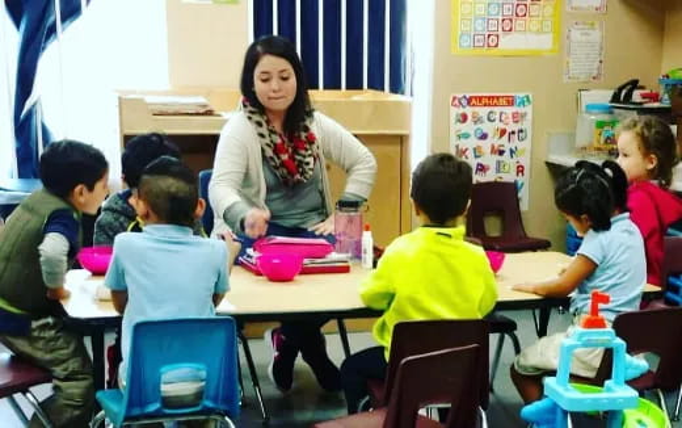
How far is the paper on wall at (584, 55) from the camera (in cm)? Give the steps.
Endpoints: (584, 21), (584, 81)
True size ≈ 31.8 cm
Size in pixels = 81 - 21 = 60 px
Focal length ≈ 840 px
Depth = focal length · true size / size in pixels = 840 · 31.8 / 60 = 445.2 cm
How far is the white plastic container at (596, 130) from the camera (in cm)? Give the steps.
Endpoints: (596, 102), (596, 151)
True size ≈ 25.4 cm
Size in pixels = 151 - 102 = 49 px
Depth = focal length · true size / size in pixels = 840 · 25.4 / 49 = 435.4 cm
